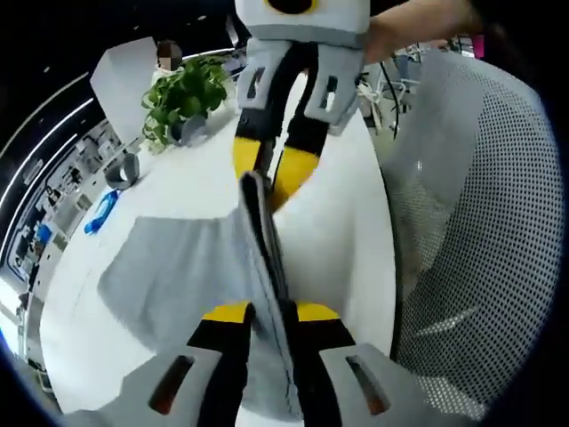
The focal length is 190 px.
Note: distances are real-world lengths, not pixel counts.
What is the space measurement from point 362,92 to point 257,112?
90.3 cm

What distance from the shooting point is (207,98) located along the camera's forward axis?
51.0 cm

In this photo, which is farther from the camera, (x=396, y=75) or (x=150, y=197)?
(x=396, y=75)

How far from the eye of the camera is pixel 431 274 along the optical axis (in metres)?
0.116

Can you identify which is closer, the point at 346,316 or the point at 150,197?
the point at 346,316

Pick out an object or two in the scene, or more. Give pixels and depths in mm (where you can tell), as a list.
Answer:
- potted plant (182,93): 455 mm
- white table (338,231): 185 mm
- tape roll (124,169): 427 mm
- grey towel (164,267): 205 mm
- grey mesh chair (480,231)

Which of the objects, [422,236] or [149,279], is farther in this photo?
[149,279]

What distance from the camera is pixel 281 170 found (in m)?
0.113

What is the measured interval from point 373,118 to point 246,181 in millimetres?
1031

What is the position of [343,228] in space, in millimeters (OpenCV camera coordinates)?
(68, 12, 186)

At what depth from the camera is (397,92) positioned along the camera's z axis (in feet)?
4.381

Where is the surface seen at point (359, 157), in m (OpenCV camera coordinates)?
(0.125, -0.089, 0.259)

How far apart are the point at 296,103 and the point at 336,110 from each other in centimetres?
52.6

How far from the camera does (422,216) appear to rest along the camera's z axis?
0.493 feet

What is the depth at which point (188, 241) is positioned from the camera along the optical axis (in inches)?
8.86

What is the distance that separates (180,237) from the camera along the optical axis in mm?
236

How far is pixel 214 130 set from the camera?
0.557 metres

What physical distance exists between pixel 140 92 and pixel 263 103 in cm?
337.1
